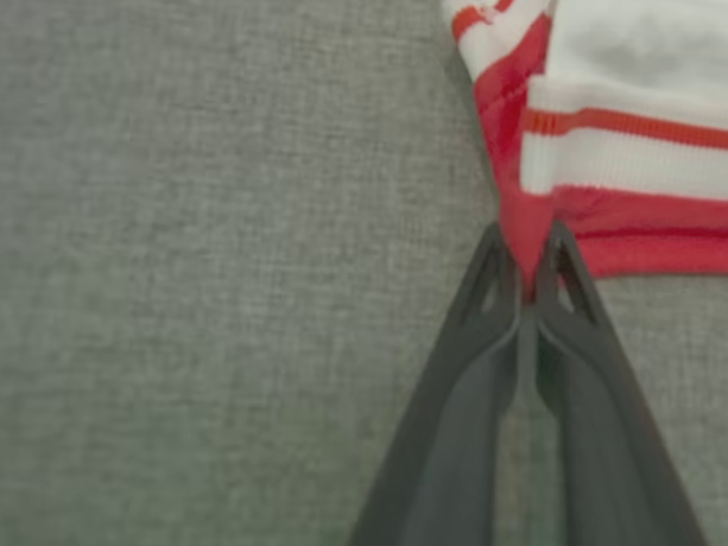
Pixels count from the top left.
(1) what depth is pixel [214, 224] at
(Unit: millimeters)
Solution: approx. 107 millimeters
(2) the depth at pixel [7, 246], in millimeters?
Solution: approx. 109 millimeters
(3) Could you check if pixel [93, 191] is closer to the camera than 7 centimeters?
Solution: no
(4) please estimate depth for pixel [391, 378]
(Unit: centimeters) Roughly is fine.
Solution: approx. 10 centimeters
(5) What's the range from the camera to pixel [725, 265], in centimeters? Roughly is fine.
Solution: approx. 10 centimeters
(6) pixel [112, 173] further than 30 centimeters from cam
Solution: no
